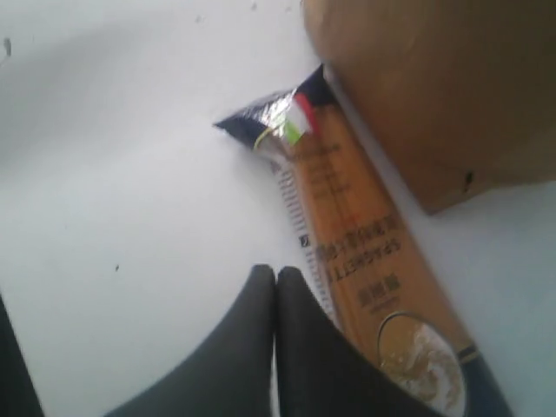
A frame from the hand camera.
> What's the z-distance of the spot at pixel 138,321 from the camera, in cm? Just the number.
29.4
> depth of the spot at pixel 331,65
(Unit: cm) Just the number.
32.8
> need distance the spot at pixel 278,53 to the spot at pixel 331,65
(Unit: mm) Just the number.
49
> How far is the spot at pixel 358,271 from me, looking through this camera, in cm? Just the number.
26.7
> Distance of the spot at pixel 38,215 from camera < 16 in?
yep
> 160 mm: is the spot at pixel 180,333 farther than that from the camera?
yep
